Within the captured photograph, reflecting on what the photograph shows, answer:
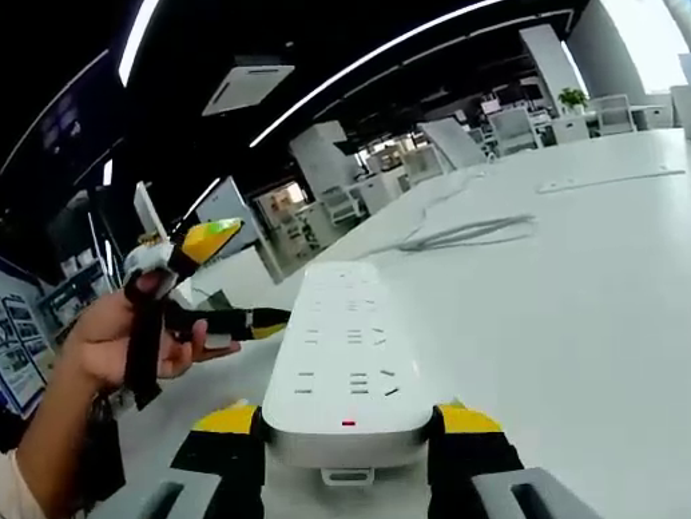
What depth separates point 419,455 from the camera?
0.294 feet

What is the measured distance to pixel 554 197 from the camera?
0.318m

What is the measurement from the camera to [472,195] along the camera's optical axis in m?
0.519

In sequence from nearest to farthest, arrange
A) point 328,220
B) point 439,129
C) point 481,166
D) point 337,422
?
point 337,422
point 481,166
point 439,129
point 328,220

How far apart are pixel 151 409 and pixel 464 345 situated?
35.7 centimetres

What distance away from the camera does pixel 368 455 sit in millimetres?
87

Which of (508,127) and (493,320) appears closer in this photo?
(493,320)

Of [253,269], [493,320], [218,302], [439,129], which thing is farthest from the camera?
[253,269]

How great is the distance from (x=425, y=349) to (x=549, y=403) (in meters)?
0.095

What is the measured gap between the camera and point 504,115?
89.14 inches

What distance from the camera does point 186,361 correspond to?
223mm

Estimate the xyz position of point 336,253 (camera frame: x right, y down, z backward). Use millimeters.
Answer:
(-18, -12, -553)

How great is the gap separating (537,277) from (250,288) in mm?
1980

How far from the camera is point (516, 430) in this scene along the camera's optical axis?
90 millimetres

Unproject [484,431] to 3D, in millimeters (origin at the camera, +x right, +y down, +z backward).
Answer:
(47, 57, -73)

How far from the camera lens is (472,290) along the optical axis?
21.7cm

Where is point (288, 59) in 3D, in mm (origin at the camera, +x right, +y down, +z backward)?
(-700, -2486, -2788)

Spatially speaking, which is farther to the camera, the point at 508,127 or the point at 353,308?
the point at 508,127

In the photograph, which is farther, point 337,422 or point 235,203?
point 235,203

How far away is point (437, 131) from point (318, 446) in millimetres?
1432

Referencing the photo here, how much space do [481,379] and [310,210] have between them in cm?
436.6

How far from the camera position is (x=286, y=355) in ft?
0.434

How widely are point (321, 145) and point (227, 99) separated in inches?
133.92
